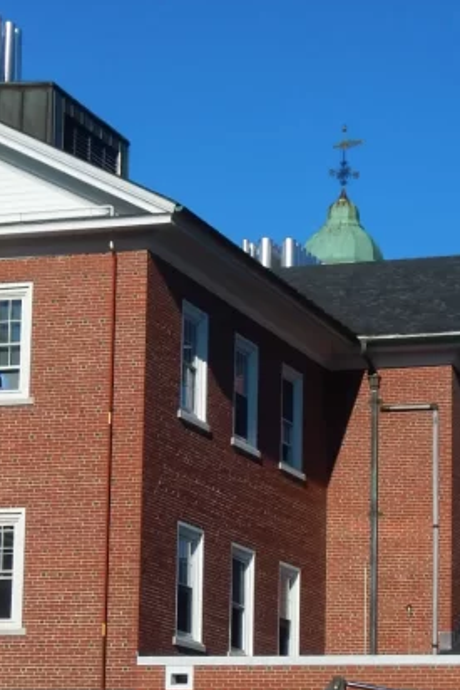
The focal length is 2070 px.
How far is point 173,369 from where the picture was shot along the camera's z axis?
1248 inches

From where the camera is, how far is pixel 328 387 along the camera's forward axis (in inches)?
1496

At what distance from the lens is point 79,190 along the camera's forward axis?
104 ft

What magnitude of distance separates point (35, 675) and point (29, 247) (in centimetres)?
659

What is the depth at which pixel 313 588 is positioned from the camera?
36.7 metres

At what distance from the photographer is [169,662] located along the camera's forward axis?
29971 mm

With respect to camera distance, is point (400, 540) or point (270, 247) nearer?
point (400, 540)

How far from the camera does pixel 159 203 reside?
3067 cm

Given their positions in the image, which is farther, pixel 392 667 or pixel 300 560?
pixel 300 560

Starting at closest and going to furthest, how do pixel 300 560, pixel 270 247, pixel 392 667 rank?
1. pixel 392 667
2. pixel 300 560
3. pixel 270 247

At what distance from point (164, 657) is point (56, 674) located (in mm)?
1640

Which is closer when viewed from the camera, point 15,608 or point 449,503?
point 15,608

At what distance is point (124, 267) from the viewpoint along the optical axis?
3124cm

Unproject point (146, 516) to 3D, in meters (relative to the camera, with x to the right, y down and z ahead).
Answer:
(-1.24, 2.53, 30.50)

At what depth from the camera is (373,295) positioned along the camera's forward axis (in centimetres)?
3974

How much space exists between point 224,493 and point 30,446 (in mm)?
3676

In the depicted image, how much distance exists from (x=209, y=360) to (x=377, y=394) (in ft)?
17.9

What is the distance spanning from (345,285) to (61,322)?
1047 centimetres

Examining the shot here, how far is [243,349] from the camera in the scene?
113ft

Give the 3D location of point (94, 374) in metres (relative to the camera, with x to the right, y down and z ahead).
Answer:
(-2.03, 0.44, 31.01)

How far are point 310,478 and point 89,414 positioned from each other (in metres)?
7.01

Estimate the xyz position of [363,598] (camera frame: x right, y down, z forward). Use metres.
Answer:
(2.40, 4.54, 37.00)

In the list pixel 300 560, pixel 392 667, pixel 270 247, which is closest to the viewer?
pixel 392 667
